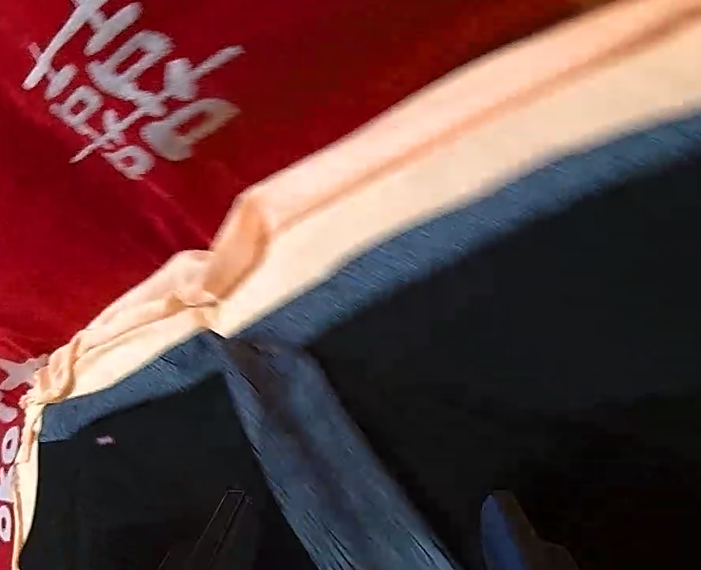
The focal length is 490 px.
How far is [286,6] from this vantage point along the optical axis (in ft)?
0.688

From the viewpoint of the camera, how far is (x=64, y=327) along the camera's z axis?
45.0cm

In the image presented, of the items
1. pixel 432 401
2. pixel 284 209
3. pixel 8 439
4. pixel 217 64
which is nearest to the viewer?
pixel 432 401

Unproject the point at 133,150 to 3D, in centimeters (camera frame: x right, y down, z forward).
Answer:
(-14.0, -9.3, 28.9)

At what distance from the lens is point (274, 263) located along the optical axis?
30.0 centimetres

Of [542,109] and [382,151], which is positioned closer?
[542,109]

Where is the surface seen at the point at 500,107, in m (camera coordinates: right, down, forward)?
(0.073, -0.092, 0.227)

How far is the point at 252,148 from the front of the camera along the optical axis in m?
0.288

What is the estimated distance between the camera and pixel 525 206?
19.8 centimetres

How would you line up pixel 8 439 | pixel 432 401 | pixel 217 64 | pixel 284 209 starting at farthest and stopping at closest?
pixel 8 439, pixel 284 209, pixel 217 64, pixel 432 401

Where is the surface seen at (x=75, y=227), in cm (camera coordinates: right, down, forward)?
(-22.4, -5.6, 35.4)

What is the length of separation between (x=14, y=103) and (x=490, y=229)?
33.0cm

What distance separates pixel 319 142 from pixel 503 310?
6.27 inches

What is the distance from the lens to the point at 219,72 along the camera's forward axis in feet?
0.791

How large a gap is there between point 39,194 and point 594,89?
383mm

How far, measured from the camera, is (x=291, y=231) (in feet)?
0.984

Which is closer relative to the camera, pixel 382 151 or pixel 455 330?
pixel 455 330

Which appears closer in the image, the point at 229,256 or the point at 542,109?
the point at 542,109

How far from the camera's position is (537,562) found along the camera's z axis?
0.077 meters

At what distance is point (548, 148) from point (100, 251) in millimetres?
343

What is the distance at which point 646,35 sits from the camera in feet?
0.602

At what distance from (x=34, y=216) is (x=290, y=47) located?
0.263 meters

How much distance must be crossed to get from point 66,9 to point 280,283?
0.218m
